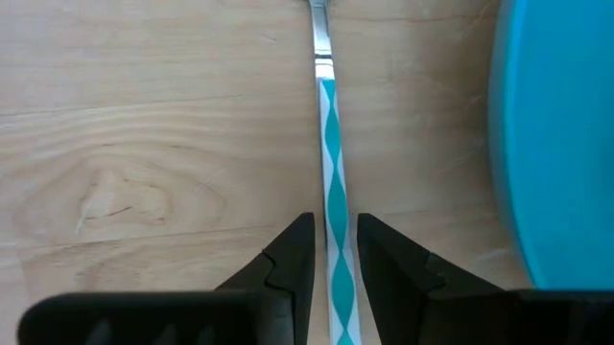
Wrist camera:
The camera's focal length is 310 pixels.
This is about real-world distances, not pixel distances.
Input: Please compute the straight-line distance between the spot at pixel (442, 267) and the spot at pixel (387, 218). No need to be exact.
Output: Approximately 0.05 metres
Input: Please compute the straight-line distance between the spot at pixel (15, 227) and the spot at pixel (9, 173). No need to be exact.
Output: Approximately 0.02 metres
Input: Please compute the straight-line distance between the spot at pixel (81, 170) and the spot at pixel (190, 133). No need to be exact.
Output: Approximately 0.04 metres
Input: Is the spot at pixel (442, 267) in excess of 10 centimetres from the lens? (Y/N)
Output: N
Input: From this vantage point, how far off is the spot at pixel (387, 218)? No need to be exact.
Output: Approximately 0.11 metres
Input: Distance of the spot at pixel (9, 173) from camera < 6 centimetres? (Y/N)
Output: N
